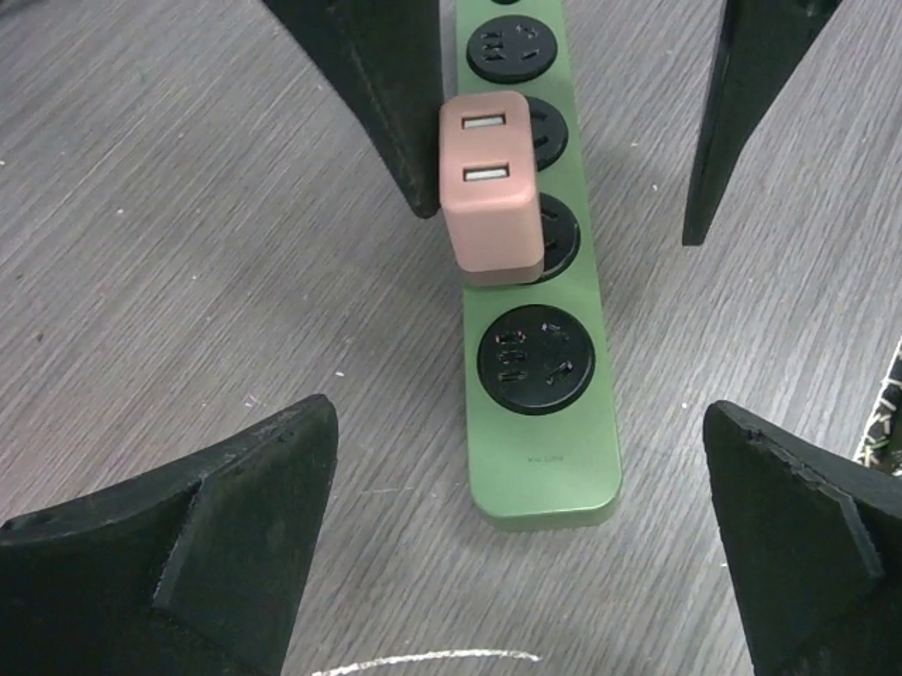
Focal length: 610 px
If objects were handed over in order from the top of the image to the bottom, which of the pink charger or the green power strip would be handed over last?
The green power strip

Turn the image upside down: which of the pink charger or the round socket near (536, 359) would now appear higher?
The round socket

